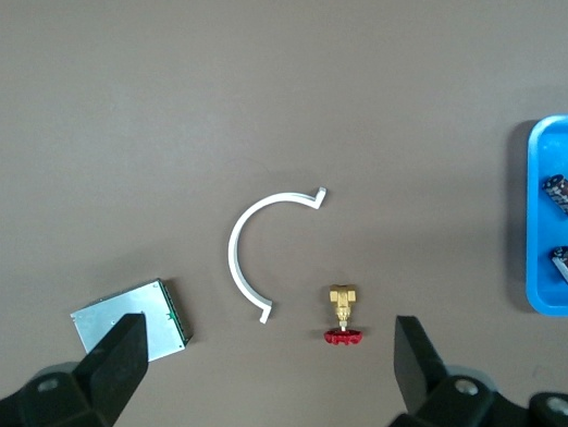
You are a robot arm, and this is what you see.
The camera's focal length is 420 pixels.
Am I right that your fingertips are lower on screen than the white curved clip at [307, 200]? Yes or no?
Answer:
Yes.
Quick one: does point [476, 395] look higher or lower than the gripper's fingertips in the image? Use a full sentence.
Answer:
Point [476, 395] is lower in the image.
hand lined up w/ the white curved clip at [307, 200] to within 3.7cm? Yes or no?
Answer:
Yes
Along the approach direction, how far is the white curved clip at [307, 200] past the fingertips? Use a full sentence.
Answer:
For the fingertips to be even with the white curved clip at [307, 200], the arm must advance 39.4cm.
